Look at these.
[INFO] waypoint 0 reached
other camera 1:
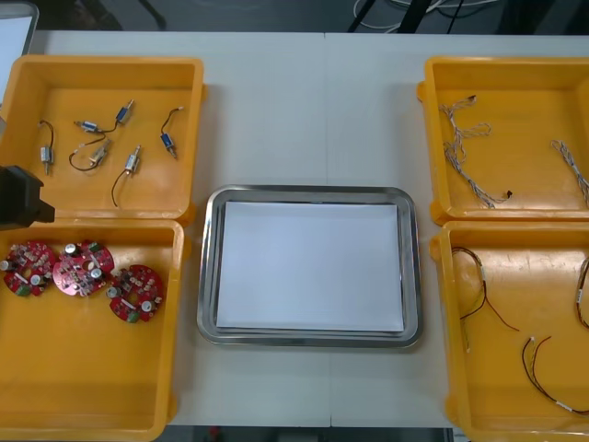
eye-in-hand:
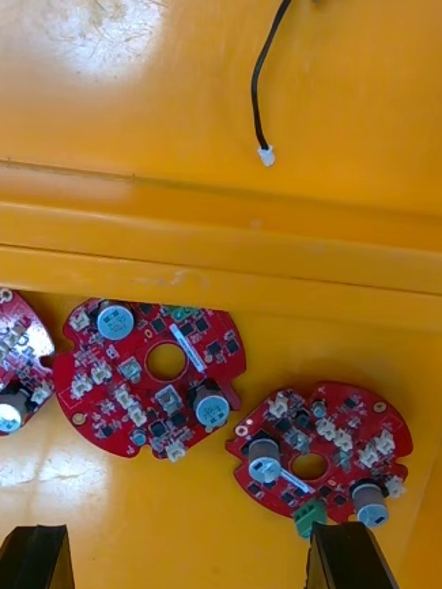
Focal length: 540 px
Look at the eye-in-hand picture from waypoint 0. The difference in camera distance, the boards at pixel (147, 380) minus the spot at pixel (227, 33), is 1.4 inches.
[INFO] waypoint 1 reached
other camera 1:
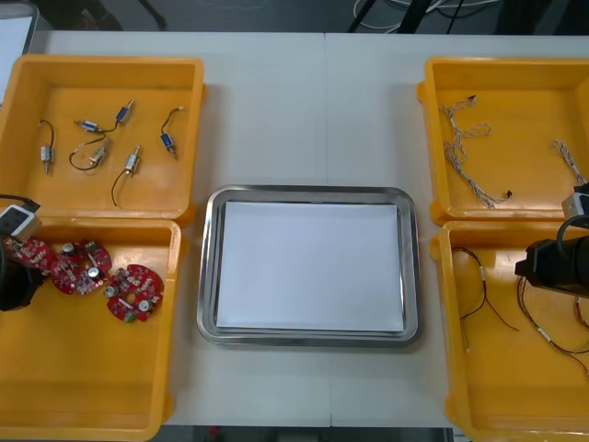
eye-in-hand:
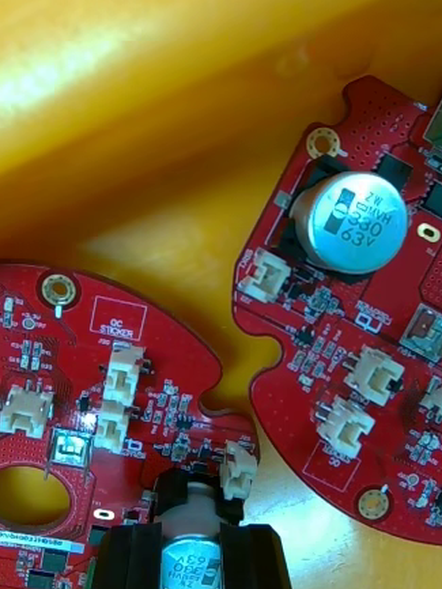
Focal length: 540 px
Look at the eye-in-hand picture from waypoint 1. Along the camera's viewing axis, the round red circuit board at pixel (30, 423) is 3.9 inches out.
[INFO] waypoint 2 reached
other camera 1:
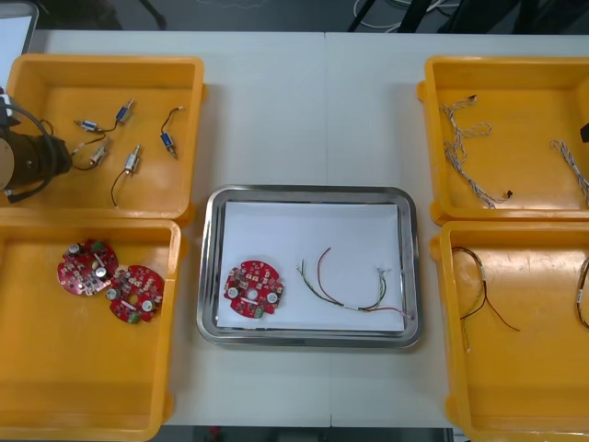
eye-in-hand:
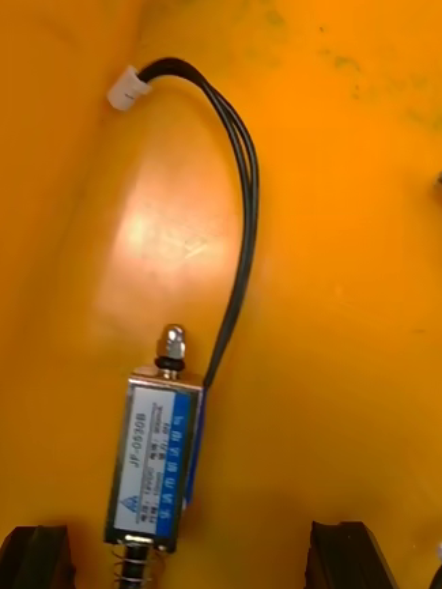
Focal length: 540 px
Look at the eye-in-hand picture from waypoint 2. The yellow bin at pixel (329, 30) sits 4.6 inches from the camera.
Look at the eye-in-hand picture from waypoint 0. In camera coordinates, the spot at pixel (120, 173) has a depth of 9.1 inches.
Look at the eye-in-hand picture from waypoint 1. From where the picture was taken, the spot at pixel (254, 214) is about 4.1 inches away.
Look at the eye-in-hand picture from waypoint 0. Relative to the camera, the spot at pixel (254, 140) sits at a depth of 9.2 inches.
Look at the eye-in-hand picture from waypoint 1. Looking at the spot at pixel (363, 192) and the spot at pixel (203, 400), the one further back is the spot at pixel (203, 400).
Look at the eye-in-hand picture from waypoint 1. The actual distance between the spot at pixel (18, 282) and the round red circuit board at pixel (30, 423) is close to 1.1 inches.
